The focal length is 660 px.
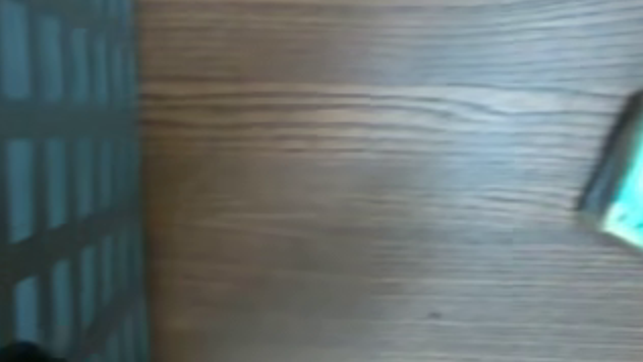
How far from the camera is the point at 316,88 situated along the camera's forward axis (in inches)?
13.08

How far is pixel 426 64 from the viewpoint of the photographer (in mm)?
327

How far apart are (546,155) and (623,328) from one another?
98 millimetres

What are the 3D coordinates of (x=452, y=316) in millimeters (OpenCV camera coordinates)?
(67, 68, 337)

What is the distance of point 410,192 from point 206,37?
0.129m

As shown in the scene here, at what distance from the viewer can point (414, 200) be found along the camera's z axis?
334 millimetres

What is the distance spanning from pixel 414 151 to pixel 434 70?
0.042 m

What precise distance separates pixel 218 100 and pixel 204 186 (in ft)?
0.143

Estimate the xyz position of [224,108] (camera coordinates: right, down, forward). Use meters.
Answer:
(-0.048, -0.037, 0.336)

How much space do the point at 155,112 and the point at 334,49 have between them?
0.314ft

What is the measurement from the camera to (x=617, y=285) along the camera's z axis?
330 mm

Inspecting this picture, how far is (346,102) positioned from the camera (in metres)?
0.332

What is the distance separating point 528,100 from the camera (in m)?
0.325

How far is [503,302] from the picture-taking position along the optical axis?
1.099 ft

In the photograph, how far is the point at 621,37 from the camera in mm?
319

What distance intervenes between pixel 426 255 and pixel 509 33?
120 millimetres

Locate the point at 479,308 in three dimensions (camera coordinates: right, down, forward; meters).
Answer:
(0.081, 0.064, 0.336)

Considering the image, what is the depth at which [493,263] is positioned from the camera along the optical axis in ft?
1.094
